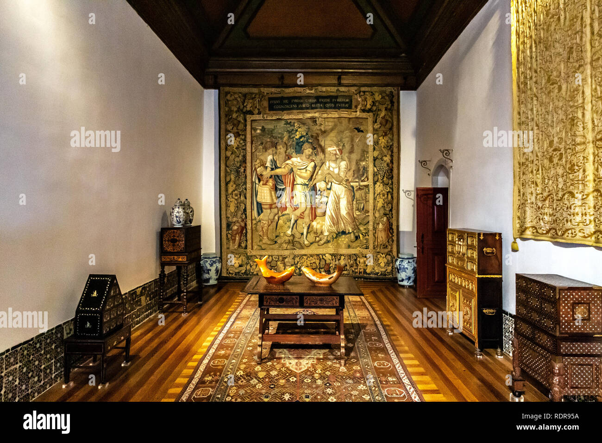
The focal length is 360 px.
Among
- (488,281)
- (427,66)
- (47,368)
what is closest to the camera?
(47,368)

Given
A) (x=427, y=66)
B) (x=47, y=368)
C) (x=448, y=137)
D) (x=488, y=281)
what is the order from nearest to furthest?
(x=47, y=368) → (x=488, y=281) → (x=448, y=137) → (x=427, y=66)

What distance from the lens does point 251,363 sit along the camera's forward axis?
4.29 meters

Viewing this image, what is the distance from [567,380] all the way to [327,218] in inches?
257

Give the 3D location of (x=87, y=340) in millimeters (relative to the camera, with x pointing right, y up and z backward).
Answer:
(-2180, -1219, -3645)

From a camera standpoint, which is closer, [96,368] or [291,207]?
[96,368]

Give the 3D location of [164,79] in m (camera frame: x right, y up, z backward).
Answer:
(-2.54, 2.64, -6.62)

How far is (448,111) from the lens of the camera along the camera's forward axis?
6855 mm

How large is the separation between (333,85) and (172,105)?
424cm

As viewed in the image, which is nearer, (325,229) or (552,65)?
(552,65)

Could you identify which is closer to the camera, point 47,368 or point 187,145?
point 47,368

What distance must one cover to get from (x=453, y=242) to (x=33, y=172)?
533 centimetres

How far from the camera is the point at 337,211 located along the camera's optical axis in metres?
9.20

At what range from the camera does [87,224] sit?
427 centimetres

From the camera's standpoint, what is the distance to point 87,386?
365 cm

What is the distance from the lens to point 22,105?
10.8 ft

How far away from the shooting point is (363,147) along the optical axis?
30.2 ft

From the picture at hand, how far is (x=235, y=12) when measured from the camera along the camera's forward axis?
8438mm

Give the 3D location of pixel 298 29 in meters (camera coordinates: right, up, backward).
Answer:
(-0.06, 4.65, -8.64)

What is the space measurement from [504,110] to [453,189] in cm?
217

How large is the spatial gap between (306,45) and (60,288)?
7683mm

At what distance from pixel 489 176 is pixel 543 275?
6.54 feet

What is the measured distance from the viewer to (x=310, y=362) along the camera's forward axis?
4.33m
